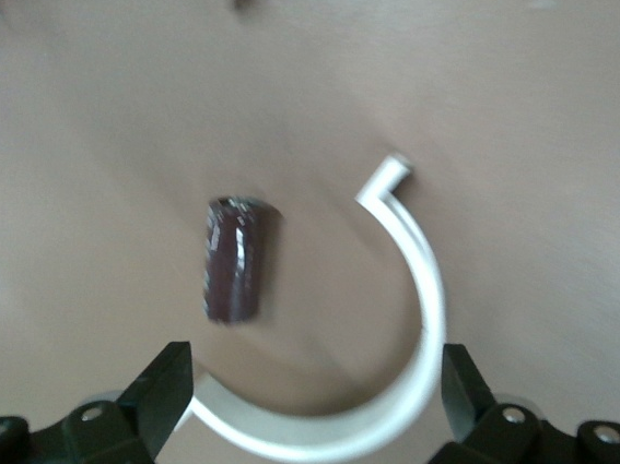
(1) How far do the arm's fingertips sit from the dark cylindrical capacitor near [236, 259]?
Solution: The dark cylindrical capacitor near [236, 259] is 7.3 cm away.
